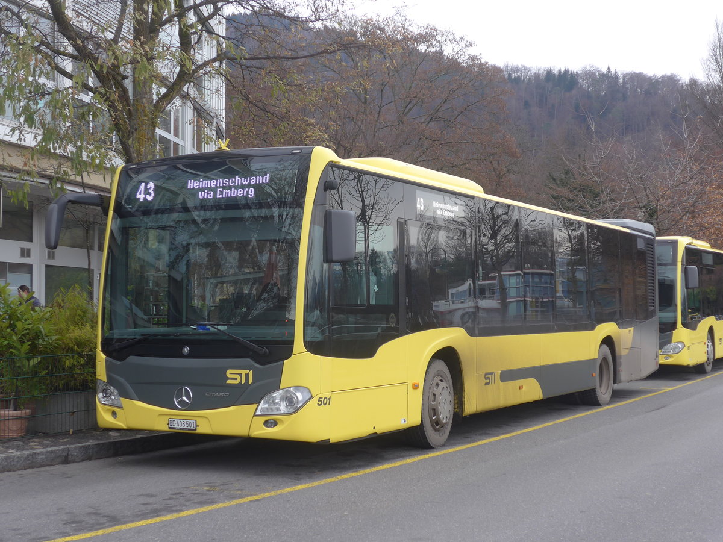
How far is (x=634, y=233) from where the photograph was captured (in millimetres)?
15328

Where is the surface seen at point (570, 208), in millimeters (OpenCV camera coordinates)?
(8204, -2444, 31859)

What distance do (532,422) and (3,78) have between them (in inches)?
332

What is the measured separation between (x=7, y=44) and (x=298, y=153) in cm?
488

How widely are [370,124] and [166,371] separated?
79.0ft

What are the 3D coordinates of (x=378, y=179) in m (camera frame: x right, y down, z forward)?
(0.18, -0.95, 8.41)

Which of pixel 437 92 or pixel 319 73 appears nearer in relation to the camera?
pixel 319 73

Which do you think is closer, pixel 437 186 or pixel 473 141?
pixel 437 186

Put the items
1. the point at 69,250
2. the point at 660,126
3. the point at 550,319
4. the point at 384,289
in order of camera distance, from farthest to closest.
the point at 660,126, the point at 69,250, the point at 550,319, the point at 384,289

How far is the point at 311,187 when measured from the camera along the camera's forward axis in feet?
24.6

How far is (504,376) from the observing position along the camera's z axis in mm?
10508

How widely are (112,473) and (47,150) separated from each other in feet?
16.7

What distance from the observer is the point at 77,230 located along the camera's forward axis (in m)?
23.5

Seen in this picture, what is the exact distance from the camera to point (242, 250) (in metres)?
7.52

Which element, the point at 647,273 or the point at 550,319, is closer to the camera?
the point at 550,319

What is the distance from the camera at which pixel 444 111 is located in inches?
1326

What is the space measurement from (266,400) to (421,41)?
25420 mm

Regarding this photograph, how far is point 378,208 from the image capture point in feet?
27.4

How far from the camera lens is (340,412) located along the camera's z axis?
296 inches

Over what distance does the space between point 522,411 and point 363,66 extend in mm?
6281

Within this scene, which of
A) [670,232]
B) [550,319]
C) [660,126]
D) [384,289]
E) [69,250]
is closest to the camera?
[384,289]

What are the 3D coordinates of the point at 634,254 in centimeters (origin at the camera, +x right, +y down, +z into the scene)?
(510, -31, 1519)

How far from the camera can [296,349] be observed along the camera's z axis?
723 cm
